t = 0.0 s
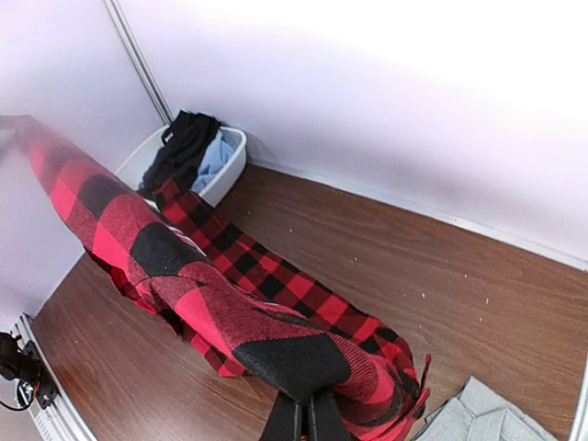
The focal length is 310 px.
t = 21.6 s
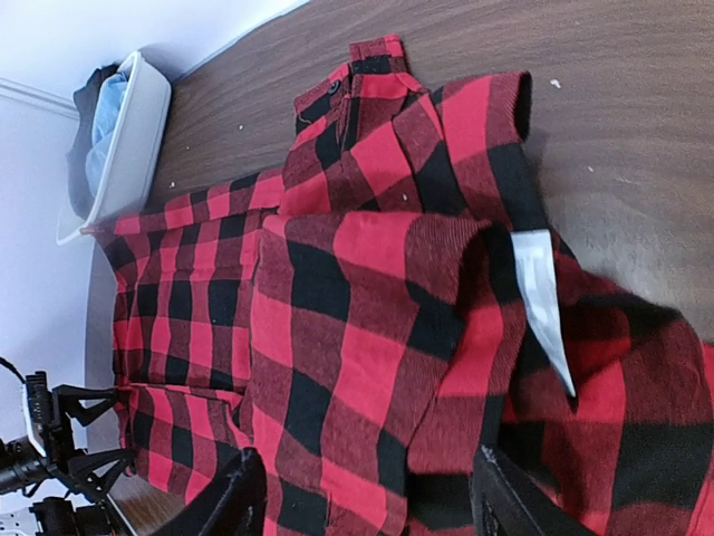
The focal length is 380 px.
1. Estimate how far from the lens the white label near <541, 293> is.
About 12.8 centimeters.
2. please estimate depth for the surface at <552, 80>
About 17.3 centimeters.
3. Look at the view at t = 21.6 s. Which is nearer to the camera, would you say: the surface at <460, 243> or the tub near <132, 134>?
The surface at <460, 243>.
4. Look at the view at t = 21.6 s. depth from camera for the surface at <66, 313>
About 58.9 centimeters.
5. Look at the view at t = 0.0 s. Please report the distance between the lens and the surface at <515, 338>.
About 38.6 centimeters.
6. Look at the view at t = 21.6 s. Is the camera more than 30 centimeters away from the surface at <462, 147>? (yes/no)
No.
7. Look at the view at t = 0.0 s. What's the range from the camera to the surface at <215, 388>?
About 44.1 centimeters.
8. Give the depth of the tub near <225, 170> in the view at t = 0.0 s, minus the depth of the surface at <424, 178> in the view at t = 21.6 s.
47.6 centimeters.
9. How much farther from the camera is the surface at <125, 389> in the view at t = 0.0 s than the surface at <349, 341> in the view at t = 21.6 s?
27.7 centimeters.
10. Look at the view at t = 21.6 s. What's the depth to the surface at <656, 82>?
About 13.8 centimeters.
